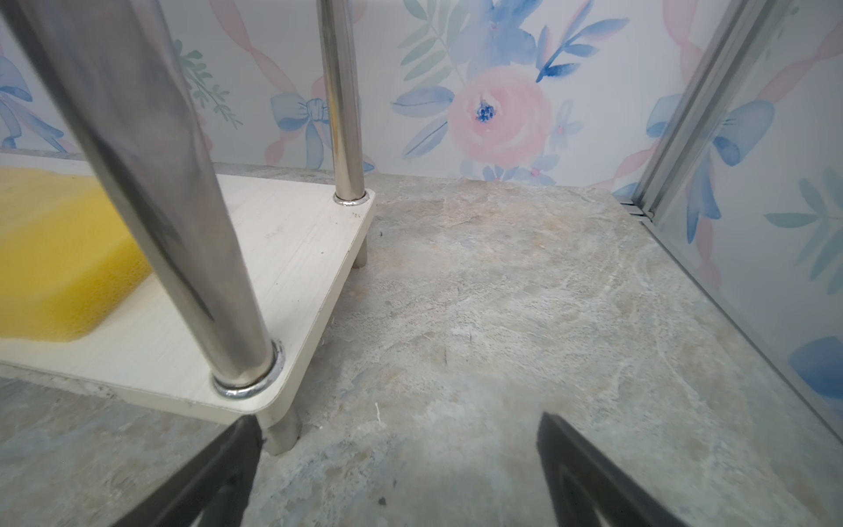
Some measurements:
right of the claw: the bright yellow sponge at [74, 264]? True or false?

false

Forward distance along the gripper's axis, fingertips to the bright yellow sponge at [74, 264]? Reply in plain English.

The approach depth from the fingertips to the bright yellow sponge at [74, 264] is about 6.8 cm.

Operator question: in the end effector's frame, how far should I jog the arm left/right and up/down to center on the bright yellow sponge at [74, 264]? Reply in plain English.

To center the bright yellow sponge at [74, 264] on the tool axis, the gripper moves 15.6 cm to the left and 2.3 cm up.

